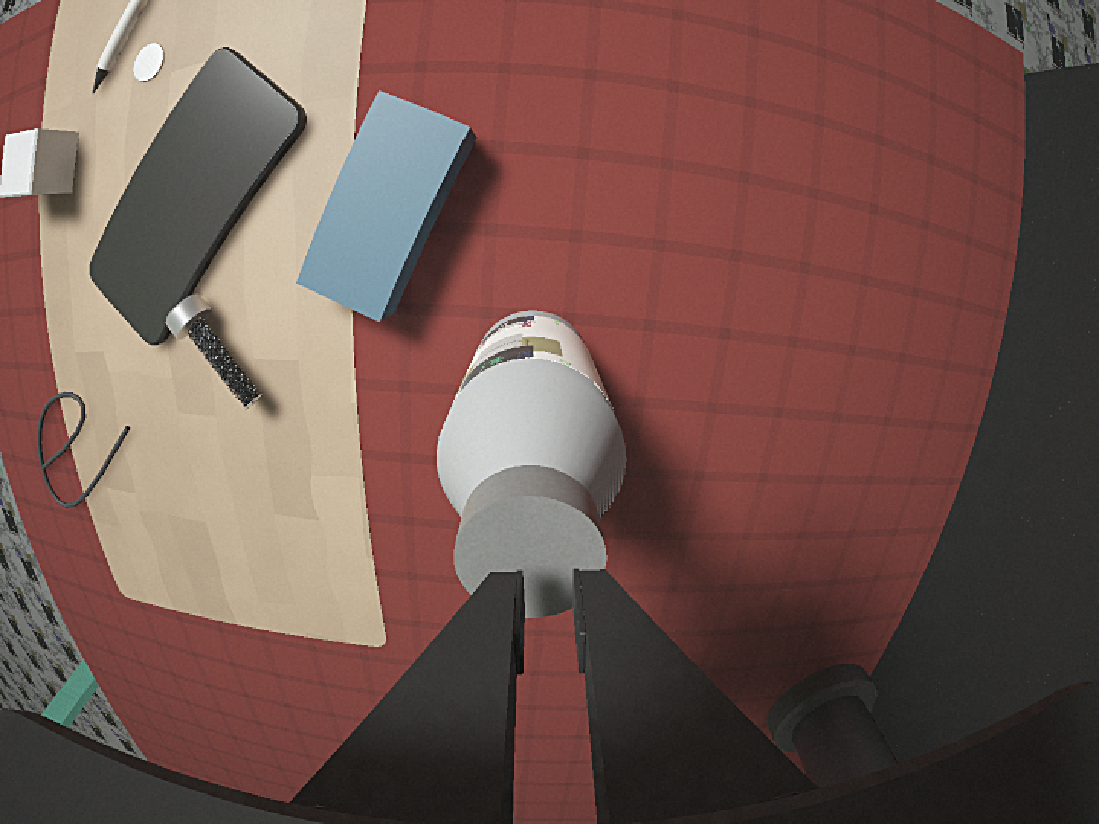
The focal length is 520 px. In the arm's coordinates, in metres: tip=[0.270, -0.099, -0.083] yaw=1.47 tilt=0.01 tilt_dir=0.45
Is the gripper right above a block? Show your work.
Block: at (385, 205)
Where the gripper would land: (547, 554)
Gap right in the image ~ -0.060 m
Gap up in the image ~ 0.072 m
Image right, in the arm's axes = (cos(yaw), sin(yaw)) = (cos(1.47), sin(1.47)) = (0.101, 0.995)
Image up, in the arm's axes = (-sin(yaw), cos(yaw)) = (-0.995, 0.101)
Move = gap right * image right + gap up * image up = -0.060 * (0.101, 0.995) + 0.072 * (-0.995, 0.101) = (-0.078, -0.052) m
Goal = tip + move = (0.270, -0.099) + (-0.078, -0.052) = (0.192, -0.151) m
Distance to move = sqrt((-0.078)**2 + (-0.052)**2) = 0.094 m
Lined up (within 0.02 m)? 0.094 >= 0.02, so no
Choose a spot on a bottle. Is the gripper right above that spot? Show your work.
Bottle: at (531, 435)
Where the gripper would land: (547, 554)
Gap right in the image ~ -0.003 m
Gap up in the image ~ 0.015 m
Image right, in the arm's axes = (cos(yaw), sin(yaw)) = (cos(1.47), sin(1.47)) = (0.101, 0.995)
Image up, in the arm's axes = (-sin(yaw), cos(yaw)) = (-0.995, 0.101)
Move = gap right * image right + gap up * image up = -0.003 * (0.101, 0.995) + 0.015 * (-0.995, 0.101) = (-0.015, -0.001) m
Goal = tip + move = (0.270, -0.099) + (-0.015, -0.001) = (0.255, -0.100) m
Distance to move = sqrt((-0.015)**2 + (-0.001)**2) = 0.015 m
Lined up (within 0.02 m)? 0.015 < 0.02, so yes
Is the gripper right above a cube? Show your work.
Cube: at (38, 162)
Where the gripper would land: (547, 554)
Gap right in the image ~ -0.260 m
Gap up in the image ~ 0.133 m
Image right, in the arm's axes = (cos(yaw), sin(yaw)) = (cos(1.47), sin(1.47)) = (0.101, 0.995)
Image up, in the arm's axes = (-sin(yaw), cos(yaw)) = (-0.995, 0.101)
Move = gap right * image right + gap up * image up = -0.260 * (0.101, 0.995) + 0.133 * (-0.995, 0.101) = (-0.159, -0.245) m
Goal = tip + move = (0.270, -0.099) + (-0.159, -0.245) = (0.111, -0.344) m
Distance to move = sqrt((-0.159)**2 + (-0.245)**2) = 0.292 m
Lined up (within 0.02 m)? 0.292 >= 0.02, so no
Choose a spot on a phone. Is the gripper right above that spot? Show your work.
Phone: at (193, 189)
Where the gripper would land: (547, 554)
Gap right in the image ~ -0.162 m
Gap up in the image ~ 0.095 m
Image right, in the arm's axes = (cos(yaw), sin(yaw)) = (cos(1.47), sin(1.47)) = (0.101, 0.995)
Image up, in the arm's axes = (-sin(yaw), cos(yaw)) = (-0.995, 0.101)
Move = gap right * image right + gap up * image up = -0.162 * (0.101, 0.995) + 0.095 * (-0.995, 0.101) = (-0.111, -0.152) m
Goal = tip + move = (0.270, -0.099) + (-0.111, -0.152) = (0.159, -0.251) m
Distance to move = sqrt((-0.111)**2 + (-0.152)**2) = 0.188 m
Lined up (within 0.02 m)? 0.188 >= 0.02, so no
